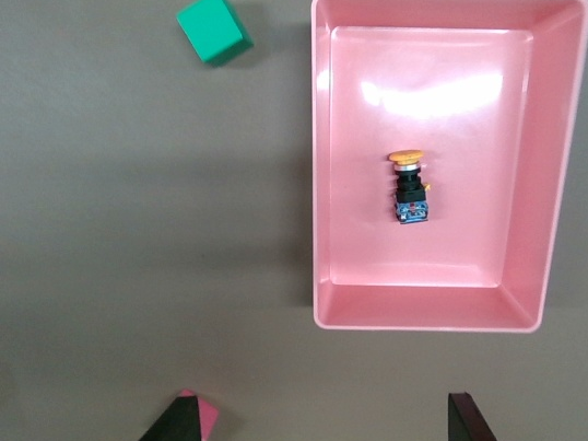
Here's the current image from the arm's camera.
How far back from the lens is the button, in meters? Digits only.
=> 0.474
If the gripper were to line up with the button, would it shift left or right?
=> right
